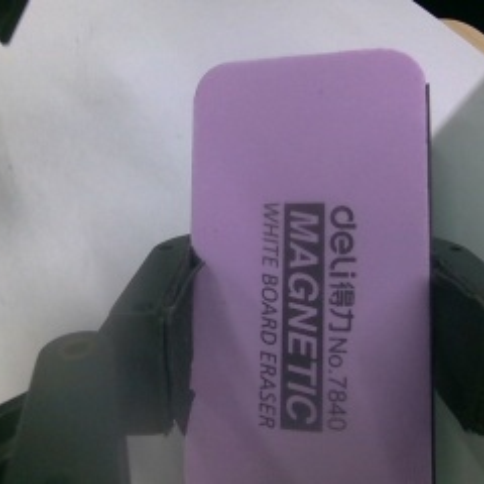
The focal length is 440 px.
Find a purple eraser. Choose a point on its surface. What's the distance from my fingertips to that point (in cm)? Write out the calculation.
Where the fingertips would meet: pixel (300, 267), depth ≈ 11.2 cm
Purple eraser: pixel (311, 412), depth ≈ 7.5 cm
Forward = object depth − fingertip depth = 7.5 − 11.2 = -3.7 cm
Right of the fingertips ≈ -0.1 cm
Down from the fingertips ≈ 2.3 cm
Straight-line distance = √(forward² + right² + down²) = √((-3.7)² + (-0.1)² + 2.3²) = 4.4 cm
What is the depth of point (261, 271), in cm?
7.9
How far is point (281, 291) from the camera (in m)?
0.08
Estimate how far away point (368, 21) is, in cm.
36.2
